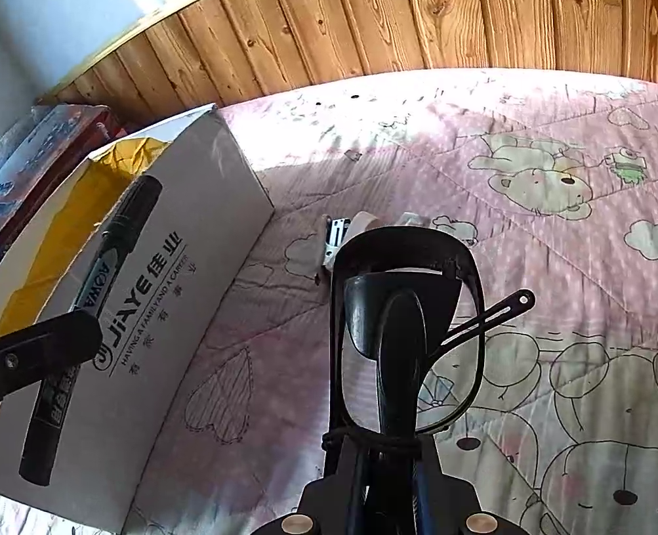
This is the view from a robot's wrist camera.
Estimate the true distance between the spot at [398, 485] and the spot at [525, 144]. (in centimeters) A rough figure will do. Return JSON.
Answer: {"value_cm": 33}
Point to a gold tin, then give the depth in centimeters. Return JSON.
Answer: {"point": null, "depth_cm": null}
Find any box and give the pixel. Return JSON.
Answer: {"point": [170, 318]}
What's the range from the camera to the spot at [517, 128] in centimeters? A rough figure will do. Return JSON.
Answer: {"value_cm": 35}
